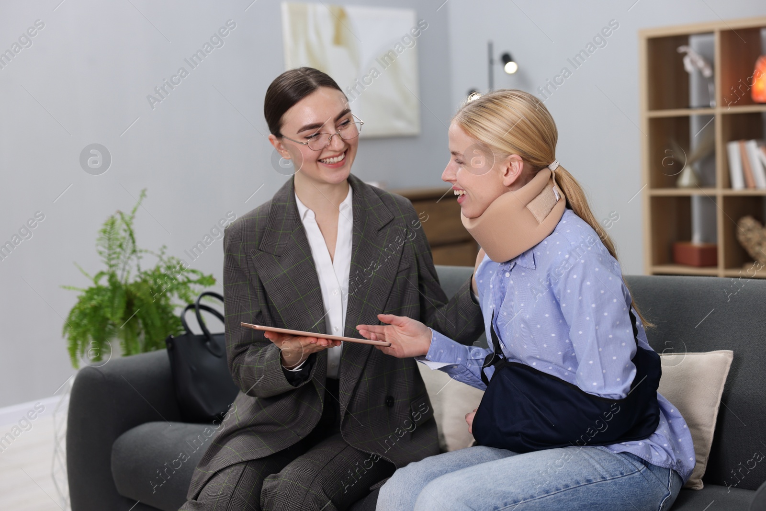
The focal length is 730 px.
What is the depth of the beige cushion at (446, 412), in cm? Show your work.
Edge pixels: (420, 362), (445, 451)
Actual span ≈ 24.0 cm
Apparent span = sqrt((445 - 420)^2 + (451 - 362)^2) = 92 px
Depth = focal length * actual span / apparent span = 730 * 24.0 / 92 = 190.4 cm
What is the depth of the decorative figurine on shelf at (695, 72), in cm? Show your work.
Edge pixels: (687, 45), (702, 106)
Actual span ≈ 33.1 cm
Apparent span = sqrt((702 - 687)^2 + (106 - 45)^2) = 63 px
Depth = focal length * actual span / apparent span = 730 * 33.1 / 63 = 383.5 cm
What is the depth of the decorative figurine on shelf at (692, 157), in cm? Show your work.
Edge pixels: (712, 128), (677, 186)
Actual span ≈ 36.4 cm
Apparent span = sqrt((712 - 677)^2 + (186 - 128)^2) = 68 px
Depth = focal length * actual span / apparent span = 730 * 36.4 / 68 = 390.8 cm
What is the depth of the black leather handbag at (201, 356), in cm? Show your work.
Edge pixels: (199, 296), (219, 420)
Actual span ≈ 38.2 cm
Apparent span = sqrt((219 - 199)^2 + (420 - 296)^2) = 126 px
Depth = focal length * actual span / apparent span = 730 * 38.2 / 126 = 221.3 cm
